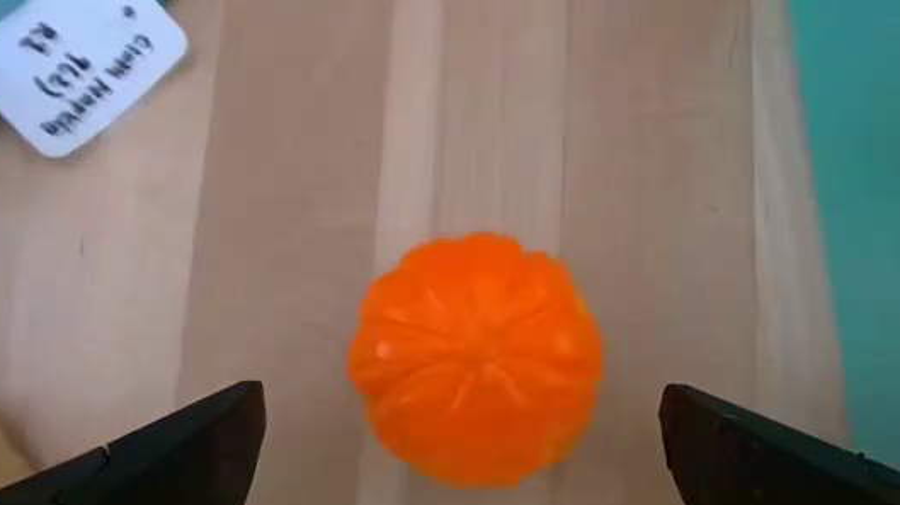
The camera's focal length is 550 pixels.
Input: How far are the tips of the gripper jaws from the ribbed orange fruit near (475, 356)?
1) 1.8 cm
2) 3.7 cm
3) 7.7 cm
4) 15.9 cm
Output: 1
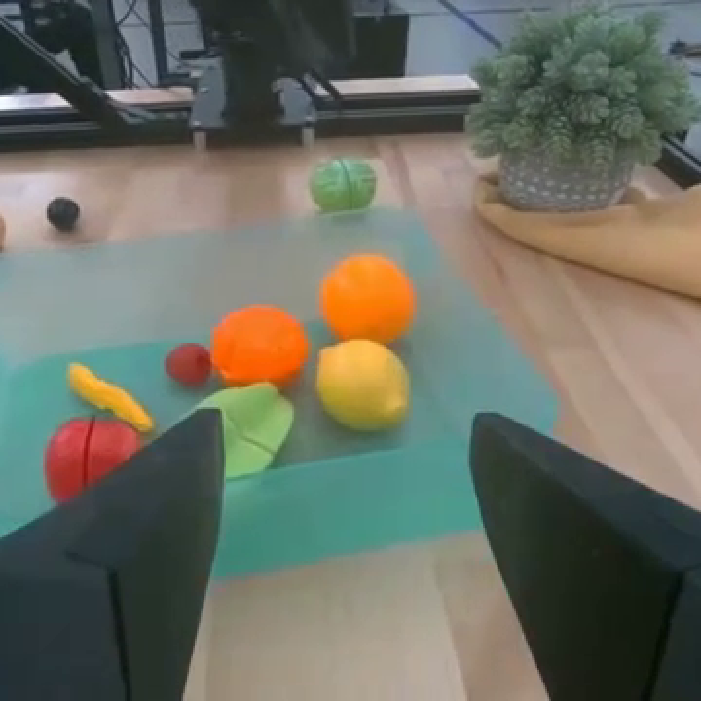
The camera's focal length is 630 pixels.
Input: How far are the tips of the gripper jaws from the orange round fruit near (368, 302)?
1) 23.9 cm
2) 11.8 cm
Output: 1
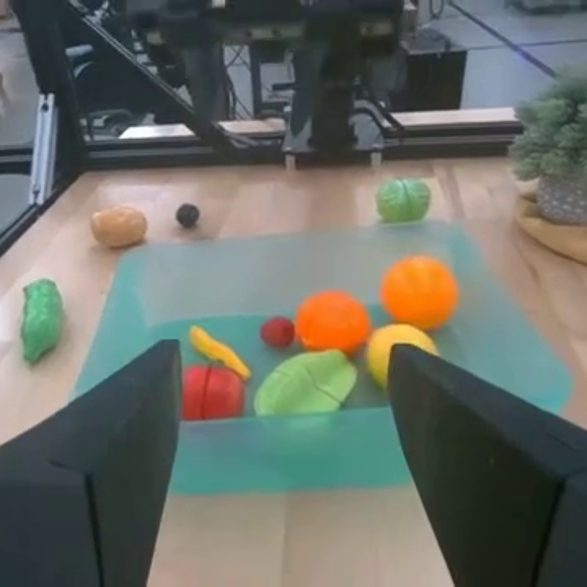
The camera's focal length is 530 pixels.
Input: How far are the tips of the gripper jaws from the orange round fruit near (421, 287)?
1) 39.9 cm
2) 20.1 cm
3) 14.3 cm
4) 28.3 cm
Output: 4
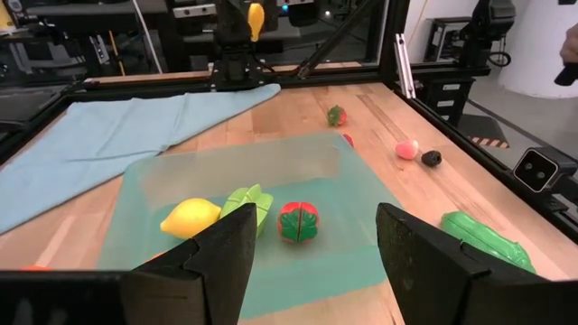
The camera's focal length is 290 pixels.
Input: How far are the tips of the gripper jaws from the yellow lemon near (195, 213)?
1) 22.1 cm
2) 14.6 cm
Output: 1
